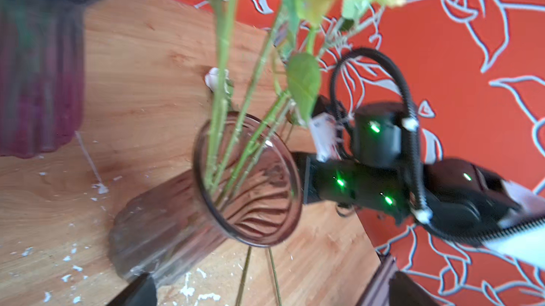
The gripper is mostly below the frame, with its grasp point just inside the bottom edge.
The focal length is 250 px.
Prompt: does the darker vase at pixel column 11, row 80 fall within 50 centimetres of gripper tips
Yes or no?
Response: Yes

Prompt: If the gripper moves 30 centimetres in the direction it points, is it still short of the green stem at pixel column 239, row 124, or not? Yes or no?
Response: No

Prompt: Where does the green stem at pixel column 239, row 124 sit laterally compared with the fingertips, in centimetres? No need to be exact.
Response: 2 left

